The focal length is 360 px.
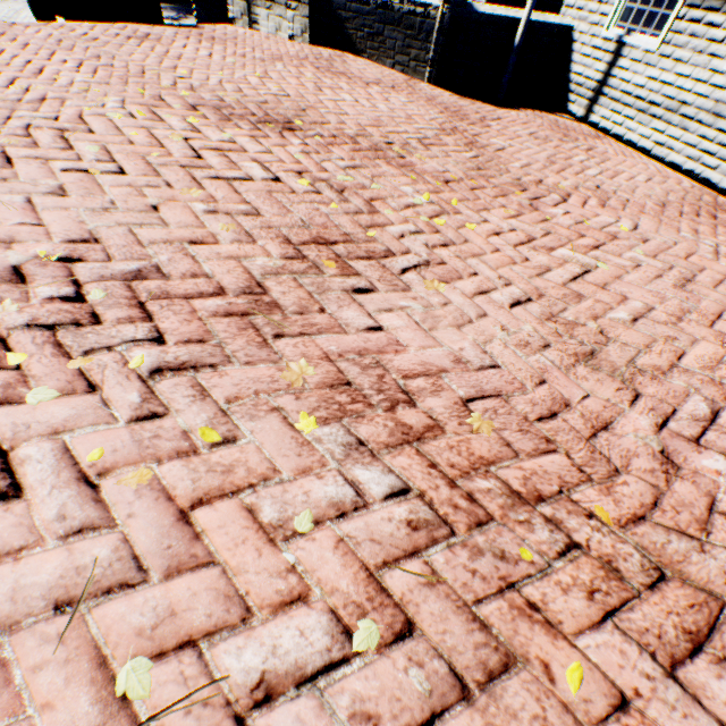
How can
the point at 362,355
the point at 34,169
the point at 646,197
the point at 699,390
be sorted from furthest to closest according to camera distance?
the point at 646,197, the point at 34,169, the point at 699,390, the point at 362,355

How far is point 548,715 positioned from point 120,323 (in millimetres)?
2106

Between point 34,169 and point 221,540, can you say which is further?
point 34,169

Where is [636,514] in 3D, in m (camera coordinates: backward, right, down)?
(-1.49, 1.12, 0.62)

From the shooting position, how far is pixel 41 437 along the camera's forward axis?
1.28 meters

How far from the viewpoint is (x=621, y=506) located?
4.91 feet

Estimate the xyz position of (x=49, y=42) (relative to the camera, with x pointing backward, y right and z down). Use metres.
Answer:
(-4.27, -3.69, -3.77)

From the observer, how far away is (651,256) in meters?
3.05

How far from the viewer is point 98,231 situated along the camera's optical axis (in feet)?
6.68

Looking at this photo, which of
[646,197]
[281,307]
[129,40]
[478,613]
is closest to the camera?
[478,613]

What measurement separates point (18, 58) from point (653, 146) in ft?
25.2

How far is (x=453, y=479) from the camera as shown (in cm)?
145

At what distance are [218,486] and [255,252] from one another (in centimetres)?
141

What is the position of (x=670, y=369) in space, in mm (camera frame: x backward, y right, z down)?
(-2127, 1805, 37)

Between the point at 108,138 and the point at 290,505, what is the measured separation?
3108 millimetres

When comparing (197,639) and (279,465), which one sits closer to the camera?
(197,639)

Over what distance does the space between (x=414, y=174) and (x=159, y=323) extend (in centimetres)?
268

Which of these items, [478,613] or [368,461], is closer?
[478,613]

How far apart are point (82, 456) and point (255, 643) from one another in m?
0.85

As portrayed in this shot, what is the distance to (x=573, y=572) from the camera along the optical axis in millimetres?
1293

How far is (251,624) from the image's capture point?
104 cm

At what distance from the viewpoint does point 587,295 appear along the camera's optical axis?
251 centimetres

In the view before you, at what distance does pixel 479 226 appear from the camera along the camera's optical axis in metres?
2.91
